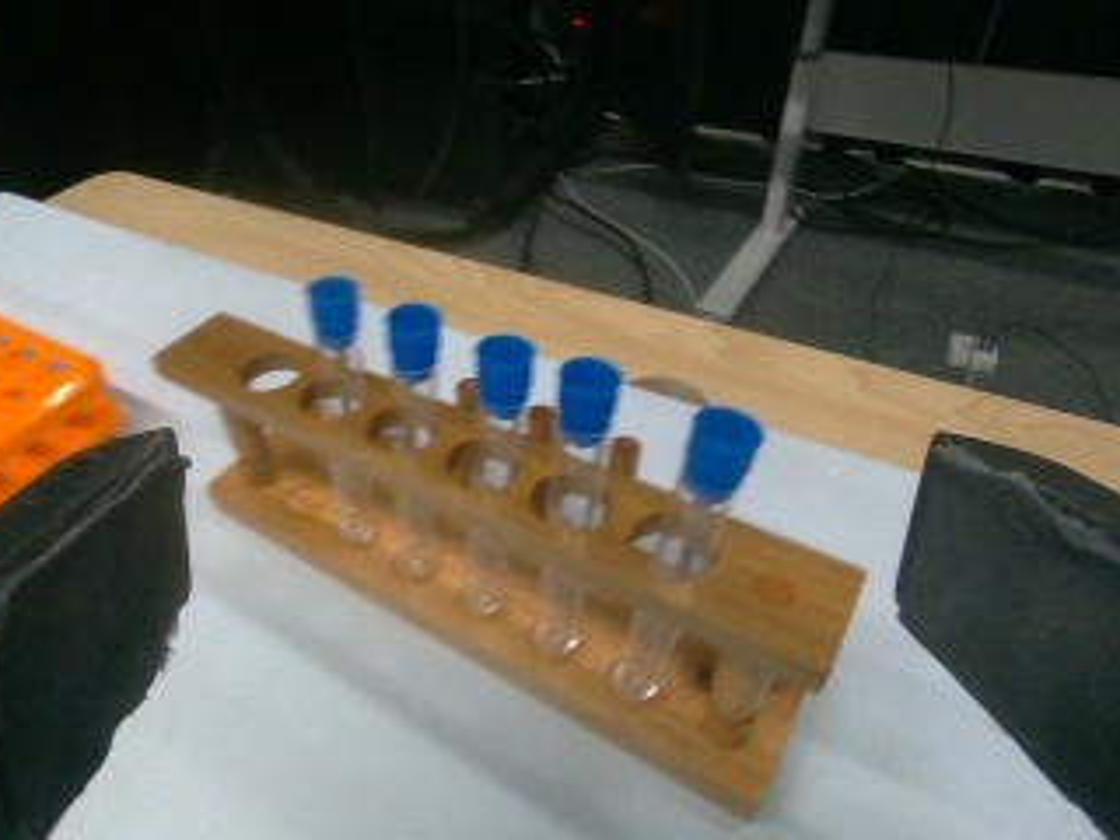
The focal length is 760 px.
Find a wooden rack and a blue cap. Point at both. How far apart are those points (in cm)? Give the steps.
Wooden rack: at (761, 617), depth: about 18.2 cm
Blue cap: at (505, 351), depth: about 20.3 cm
Gap across the image: about 8.9 cm
Depth gap = 20.3 - 18.2 = 2.1 cm
Straight-line distance = sqrt(gap across the image^2 + depth gap^2) = sqrt(8.9^2 + 2.1^2) = 9.1 cm
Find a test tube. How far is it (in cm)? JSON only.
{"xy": [726, 439], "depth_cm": 17.1}
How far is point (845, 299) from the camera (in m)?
1.487
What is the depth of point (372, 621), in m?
0.288
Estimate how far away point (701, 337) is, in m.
0.439
